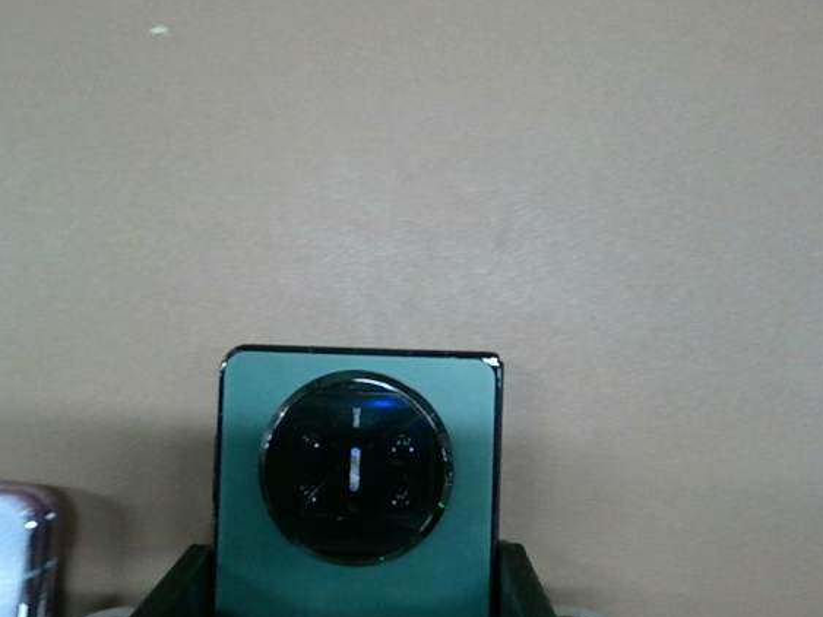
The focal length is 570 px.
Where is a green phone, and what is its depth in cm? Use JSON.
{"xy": [358, 468], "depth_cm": 13.4}
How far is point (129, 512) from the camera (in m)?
0.148
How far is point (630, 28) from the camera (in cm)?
15.8
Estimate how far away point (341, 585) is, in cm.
13.6
